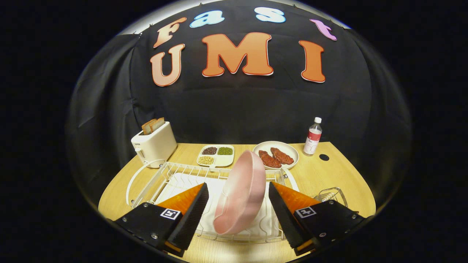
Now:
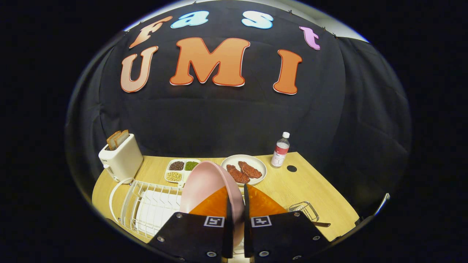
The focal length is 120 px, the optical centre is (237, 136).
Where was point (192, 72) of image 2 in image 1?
[222, 64]
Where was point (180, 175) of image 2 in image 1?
[212, 159]
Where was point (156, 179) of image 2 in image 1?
[188, 163]
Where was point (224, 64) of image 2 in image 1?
[251, 56]
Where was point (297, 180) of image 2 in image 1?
[328, 169]
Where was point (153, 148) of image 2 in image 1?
[186, 136]
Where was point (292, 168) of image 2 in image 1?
[324, 157]
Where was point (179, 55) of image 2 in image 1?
[207, 50]
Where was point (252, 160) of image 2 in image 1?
[284, 147]
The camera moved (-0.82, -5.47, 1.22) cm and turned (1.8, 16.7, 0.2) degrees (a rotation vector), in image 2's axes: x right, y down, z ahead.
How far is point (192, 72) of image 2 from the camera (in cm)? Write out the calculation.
In image 1: (222, 64)
Lens distortion: too large to triangulate
Depth by eye: about 43.6 cm
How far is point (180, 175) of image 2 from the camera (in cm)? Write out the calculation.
In image 1: (212, 159)
Lens distortion: too large to triangulate
Depth by eye: about 40.5 cm
